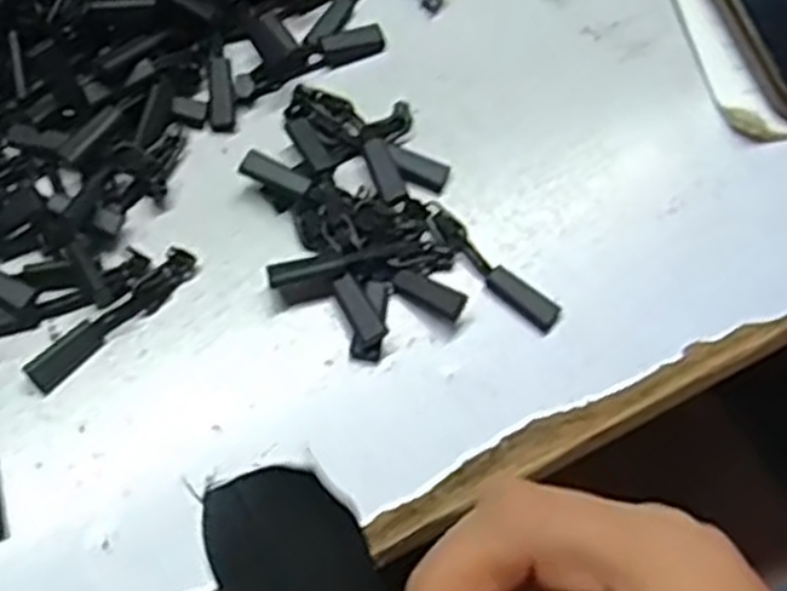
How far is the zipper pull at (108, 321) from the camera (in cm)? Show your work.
Endpoints: (31, 385), (192, 256)
Physical size ≈ 6.2 cm
Size in pixels = √((192 − 31)² + (385 − 256)²) = 206 px
Focal length ≈ 940 px
Depth = focal length × physical size ÷ size in pixels = 940 × 6.2 ÷ 206 = 28.3 cm
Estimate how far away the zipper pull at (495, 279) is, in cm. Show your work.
Endpoints: (429, 217), (555, 325)
Physical size ≈ 5.2 cm
Size in pixels = √((555 − 429)² + (325 − 217)²) = 166 px
Depth = focal length × physical size ÷ size in pixels = 940 × 5.2 ÷ 166 = 29.4 cm
